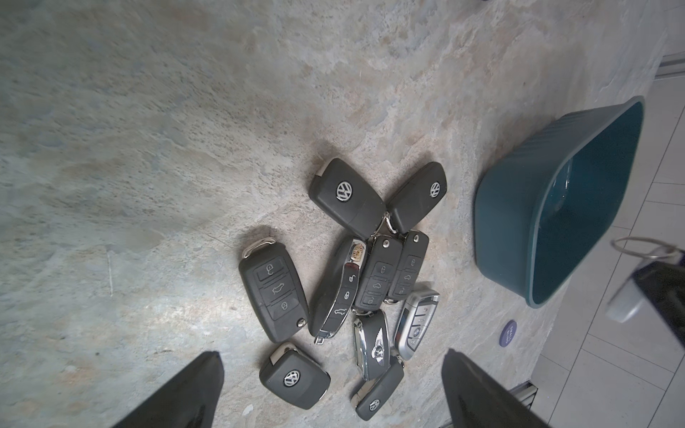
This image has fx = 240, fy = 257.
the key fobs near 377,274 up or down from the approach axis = down
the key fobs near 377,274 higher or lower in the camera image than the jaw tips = higher
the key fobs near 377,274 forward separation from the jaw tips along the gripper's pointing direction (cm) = 9.5
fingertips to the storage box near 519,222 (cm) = 22.3
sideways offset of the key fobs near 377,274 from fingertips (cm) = 3.7 to the right
